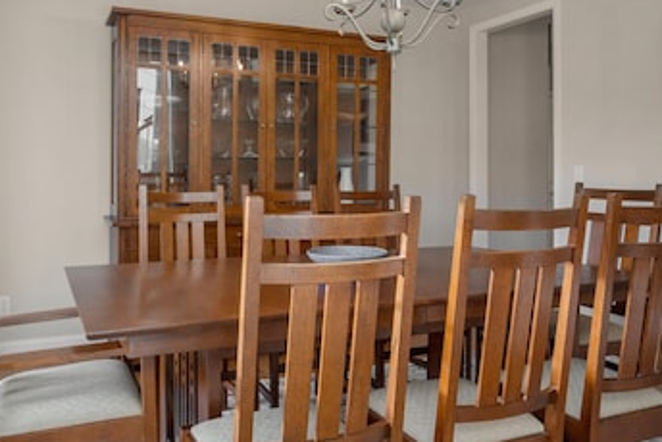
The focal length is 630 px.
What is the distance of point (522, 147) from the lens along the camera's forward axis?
5190mm

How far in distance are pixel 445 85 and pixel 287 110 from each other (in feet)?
5.26

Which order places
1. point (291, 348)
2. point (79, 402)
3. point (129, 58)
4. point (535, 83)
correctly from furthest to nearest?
1. point (535, 83)
2. point (129, 58)
3. point (79, 402)
4. point (291, 348)

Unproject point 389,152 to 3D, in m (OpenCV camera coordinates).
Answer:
(0.40, -0.48, 4.31)

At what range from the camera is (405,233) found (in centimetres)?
140

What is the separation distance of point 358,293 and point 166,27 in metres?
2.67

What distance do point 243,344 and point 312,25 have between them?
349cm

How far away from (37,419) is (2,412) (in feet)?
0.43

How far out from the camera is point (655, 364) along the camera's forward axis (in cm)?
191

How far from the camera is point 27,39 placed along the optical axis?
3.60 m

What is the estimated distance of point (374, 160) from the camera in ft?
13.8

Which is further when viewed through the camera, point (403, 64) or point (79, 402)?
point (403, 64)

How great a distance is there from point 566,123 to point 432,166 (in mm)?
1099

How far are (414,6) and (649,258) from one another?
3.49m

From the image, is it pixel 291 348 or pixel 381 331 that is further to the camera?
pixel 381 331

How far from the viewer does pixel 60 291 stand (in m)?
3.79

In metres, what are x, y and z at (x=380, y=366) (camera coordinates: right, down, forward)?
(0.23, 0.67, 3.02)

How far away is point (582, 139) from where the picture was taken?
408 cm

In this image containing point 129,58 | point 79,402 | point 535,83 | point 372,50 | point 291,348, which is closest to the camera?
point 291,348

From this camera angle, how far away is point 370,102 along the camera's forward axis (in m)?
4.17

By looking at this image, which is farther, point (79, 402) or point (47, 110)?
point (47, 110)

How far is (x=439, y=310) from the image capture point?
1.98 meters

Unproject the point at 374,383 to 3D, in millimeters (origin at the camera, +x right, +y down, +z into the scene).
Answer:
(195, 741, 2972)
